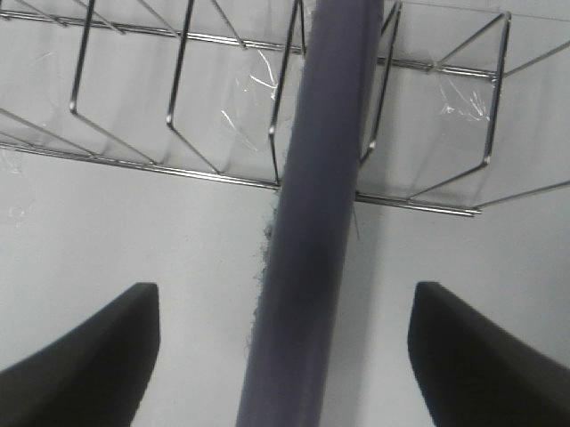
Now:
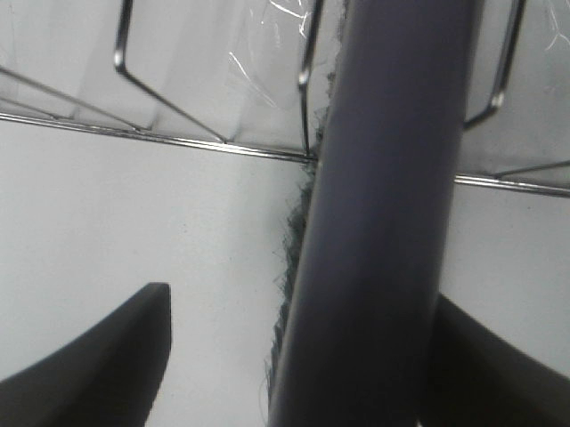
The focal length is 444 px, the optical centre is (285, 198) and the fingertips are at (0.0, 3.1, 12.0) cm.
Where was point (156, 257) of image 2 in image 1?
[164, 260]
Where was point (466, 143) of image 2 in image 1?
[388, 177]
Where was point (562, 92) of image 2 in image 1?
[448, 139]
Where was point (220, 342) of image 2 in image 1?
[212, 326]
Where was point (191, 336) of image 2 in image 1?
[190, 322]
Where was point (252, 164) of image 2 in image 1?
[237, 190]
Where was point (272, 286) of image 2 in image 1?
[252, 282]
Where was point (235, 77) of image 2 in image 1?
[226, 128]
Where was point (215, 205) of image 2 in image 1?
[210, 220]
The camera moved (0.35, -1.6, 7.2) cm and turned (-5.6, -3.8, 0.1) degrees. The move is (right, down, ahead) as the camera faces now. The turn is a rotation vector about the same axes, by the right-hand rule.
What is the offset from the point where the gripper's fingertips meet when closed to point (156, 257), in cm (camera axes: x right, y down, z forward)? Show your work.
Match in image 1: (164, 260)
Lens distortion: small
Corrected for the turn = (164, 260) rotated by (5.6, 3.8, -0.1) degrees = (196, 216)
Parallax in y = 216 - 257 = -41 px
Pixels from centre = 216 - 198 = 18 px
Depth = (focal length × move down - pixels from centre × move ahead) / parallax = (444 × (-1.6) - 18 × 7.2) / (-41) = (-710.4 - 129.6) / (-41) = -840 / (-41) = 20.5 cm
Right of the camera = (x - centre x) × depth / focal length = (156 - 285) × 20.5 / 444 = -6.0 cm
Down from the camera = (y - centre y) × depth / focal length = (257 - 198) × 20.5 / 444 = 2.7 cm
Offset = (right, down, depth) - fingertips = (-6.0, 2.7, 20.5) - (0.0, 3.1, 12.0) = (-6.0, -0.4, 8.5) cm
Between the fingers? no
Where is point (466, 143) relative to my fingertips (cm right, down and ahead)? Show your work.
Match in image 1: (388, 177)
Lens distortion: small
Corrected for the turn = (388, 177) rotated by (5.6, 3.8, -0.1) degrees = (421, 132)
Parallax in x = 421 - 466 = -45 px
Pixels from centre = 421 - 285 = 136 px
Depth = (focal length × move right - pixels from centre × move ahead) / parallax = (444 × 0.35 - 136 × 7.2) / (-45) = (155.4 - 979.2) / (-45) = -823.8 / (-45) = 18.3 cm
Right of the camera = (x - centre x) × depth / focal length = (466 - 285) × 18.3 / 444 = 7.5 cm
Down from the camera = (y - centre y) × depth / focal length = (143 - 198) × 18.3 / 444 = -2.3 cm
Offset = (right, down, depth) - fingertips = (7.5, -2.3, 18.3) - (0.0, 3.1, 12.0) = (7.5, -5.4, 6.3) cm
Between the fingers? no
